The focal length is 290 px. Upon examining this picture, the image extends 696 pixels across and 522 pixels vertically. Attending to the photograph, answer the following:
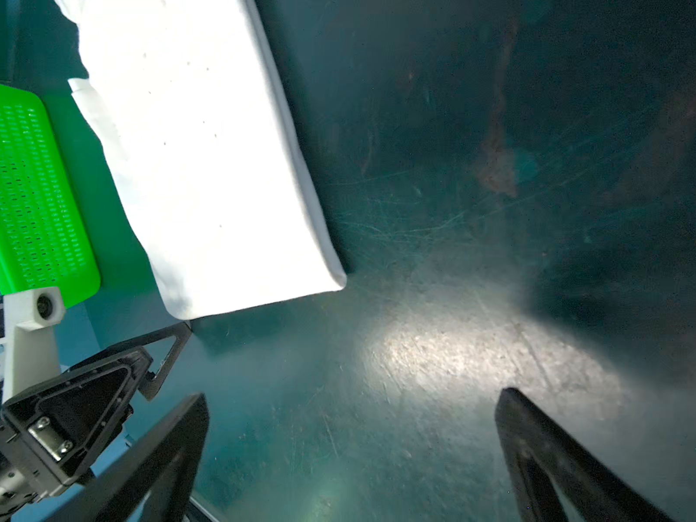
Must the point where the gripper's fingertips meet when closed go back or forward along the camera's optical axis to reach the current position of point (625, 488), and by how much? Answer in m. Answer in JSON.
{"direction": "back", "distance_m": 0.033}

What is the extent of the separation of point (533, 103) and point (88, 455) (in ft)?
1.03

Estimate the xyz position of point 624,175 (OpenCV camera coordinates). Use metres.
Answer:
(0.085, -0.025, 0.091)

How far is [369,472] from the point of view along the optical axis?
0.635 feet

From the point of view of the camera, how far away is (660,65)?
0.08 m

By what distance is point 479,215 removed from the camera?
0.12 metres

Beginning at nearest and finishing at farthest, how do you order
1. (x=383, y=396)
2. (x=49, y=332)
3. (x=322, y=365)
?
(x=383, y=396)
(x=322, y=365)
(x=49, y=332)

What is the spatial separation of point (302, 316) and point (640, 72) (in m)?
0.18

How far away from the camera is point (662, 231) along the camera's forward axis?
0.294ft

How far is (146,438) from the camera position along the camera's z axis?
0.241 feet

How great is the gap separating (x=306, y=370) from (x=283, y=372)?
0.03 meters

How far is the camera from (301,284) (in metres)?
0.17

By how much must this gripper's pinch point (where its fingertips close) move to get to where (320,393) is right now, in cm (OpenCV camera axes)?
(-1.5, 3.8, 10.5)

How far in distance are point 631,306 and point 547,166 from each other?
0.05 m

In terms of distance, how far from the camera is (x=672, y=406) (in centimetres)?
9.9

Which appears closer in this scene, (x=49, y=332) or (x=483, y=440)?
(x=483, y=440)

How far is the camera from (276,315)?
0.21m

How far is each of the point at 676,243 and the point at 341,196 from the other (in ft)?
0.40

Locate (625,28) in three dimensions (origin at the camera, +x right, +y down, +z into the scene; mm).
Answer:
(79, -62, 82)

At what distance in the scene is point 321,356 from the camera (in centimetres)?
19.3

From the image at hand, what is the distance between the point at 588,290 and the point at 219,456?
1.244 feet

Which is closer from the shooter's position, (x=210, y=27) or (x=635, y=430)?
(x=635, y=430)

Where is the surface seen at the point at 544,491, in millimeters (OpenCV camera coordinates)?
(53, 58, 83)

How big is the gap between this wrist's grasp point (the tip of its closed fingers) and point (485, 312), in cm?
7.3

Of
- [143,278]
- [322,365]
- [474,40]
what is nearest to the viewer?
[474,40]

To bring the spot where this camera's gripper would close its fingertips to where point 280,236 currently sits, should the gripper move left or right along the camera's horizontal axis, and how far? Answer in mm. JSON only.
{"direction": "left", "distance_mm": 36}

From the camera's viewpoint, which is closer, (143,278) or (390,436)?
(390,436)
